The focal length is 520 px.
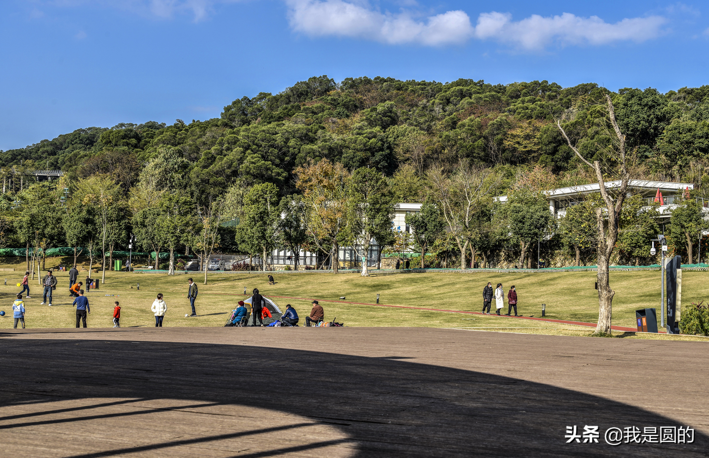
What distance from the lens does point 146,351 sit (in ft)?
33.0

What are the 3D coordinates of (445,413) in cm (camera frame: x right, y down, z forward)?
(90, 183, 511)

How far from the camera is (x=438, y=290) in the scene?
46219 millimetres

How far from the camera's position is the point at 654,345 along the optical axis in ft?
44.2

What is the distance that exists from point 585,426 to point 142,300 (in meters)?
37.4

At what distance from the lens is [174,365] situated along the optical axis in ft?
26.8

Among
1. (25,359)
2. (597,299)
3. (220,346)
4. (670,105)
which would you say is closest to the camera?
(25,359)

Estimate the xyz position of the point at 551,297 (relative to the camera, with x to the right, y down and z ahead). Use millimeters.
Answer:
(14445, 5039, 37844)

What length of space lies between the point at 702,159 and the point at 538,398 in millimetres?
73640

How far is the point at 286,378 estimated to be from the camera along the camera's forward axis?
7059 mm

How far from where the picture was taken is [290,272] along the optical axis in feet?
207

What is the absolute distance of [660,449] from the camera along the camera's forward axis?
4.17 meters

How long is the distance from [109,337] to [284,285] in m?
40.7

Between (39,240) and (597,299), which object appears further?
(39,240)

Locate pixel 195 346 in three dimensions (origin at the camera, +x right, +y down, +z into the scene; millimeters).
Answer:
(-3444, 2556, 11234)

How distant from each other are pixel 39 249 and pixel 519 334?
212ft

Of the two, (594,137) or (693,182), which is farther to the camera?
(594,137)

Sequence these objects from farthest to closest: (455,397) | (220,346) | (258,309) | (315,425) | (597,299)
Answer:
(597,299) > (258,309) > (220,346) > (455,397) > (315,425)

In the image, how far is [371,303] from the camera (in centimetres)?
4056

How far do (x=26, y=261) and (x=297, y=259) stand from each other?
40.8 m

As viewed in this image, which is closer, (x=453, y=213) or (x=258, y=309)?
(x=258, y=309)

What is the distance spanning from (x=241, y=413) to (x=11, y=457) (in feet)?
6.22

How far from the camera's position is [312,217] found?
61.2m
